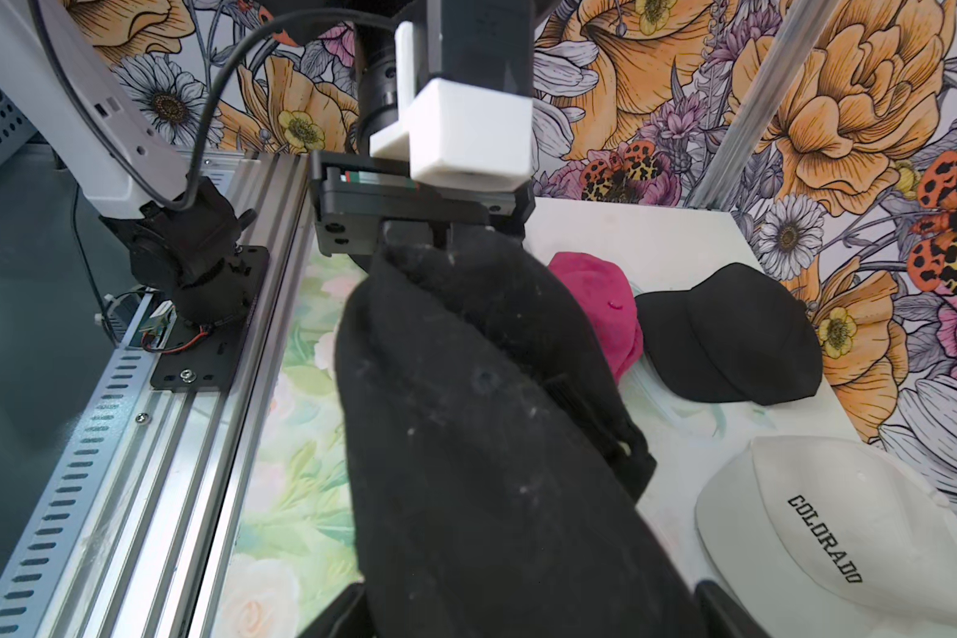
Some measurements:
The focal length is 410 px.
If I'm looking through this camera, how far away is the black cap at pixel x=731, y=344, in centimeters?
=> It's 51.7 centimeters away.
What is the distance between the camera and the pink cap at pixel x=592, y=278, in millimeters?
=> 499 millimeters from the camera.
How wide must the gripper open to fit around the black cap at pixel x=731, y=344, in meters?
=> About 0.193 meters across.
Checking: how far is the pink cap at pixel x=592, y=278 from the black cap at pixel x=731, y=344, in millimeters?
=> Just about 194 millimeters.
